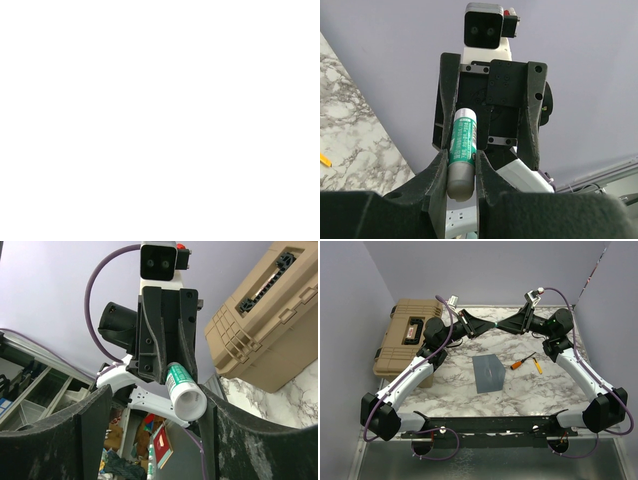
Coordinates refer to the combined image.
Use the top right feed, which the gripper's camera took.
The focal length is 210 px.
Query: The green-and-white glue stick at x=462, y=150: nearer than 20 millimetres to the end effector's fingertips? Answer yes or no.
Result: Yes.
